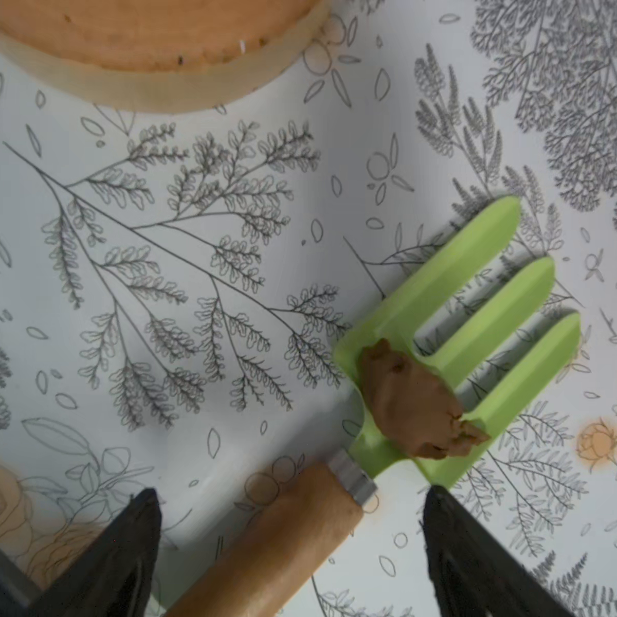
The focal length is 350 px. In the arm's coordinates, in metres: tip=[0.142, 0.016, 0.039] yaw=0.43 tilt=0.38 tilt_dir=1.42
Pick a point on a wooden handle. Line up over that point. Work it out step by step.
Wooden handle: pixel (308, 521)
Going straight down, the gripper lands at: (271, 447)
Error right in the picture ≈ 0.009 m
Error up in the picture ≈ -0.015 m
Picture right, in the arm's axes = (cos(yaw), sin(yaw)) = (cos(0.43), sin(0.43)) = (0.909, 0.417)
Picture up, in the arm's axes = (-sin(yaw), cos(yaw)) = (-0.417, 0.909)
Move = error right × picture right + error up × picture up = 0.009 × (0.909, 0.417) + (-0.015) × (-0.417, 0.909) = (0.014, -0.010) m
New position = tip + move = (0.142, 0.016) + (0.014, -0.010) = (0.156, 0.006) m
Distance to move = √(0.014² + (-0.010)²) = 0.017 m
Lined up before the move (within 0.02 m)? 0.017 < 0.02, so yes
